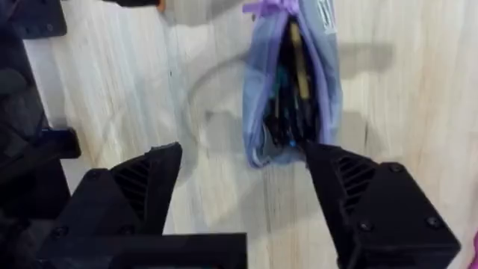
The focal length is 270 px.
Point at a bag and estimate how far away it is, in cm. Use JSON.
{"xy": [278, 127], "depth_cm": 32.7}
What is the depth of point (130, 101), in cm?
37.6
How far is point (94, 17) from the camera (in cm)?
34.8
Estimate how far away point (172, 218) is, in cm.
42.6
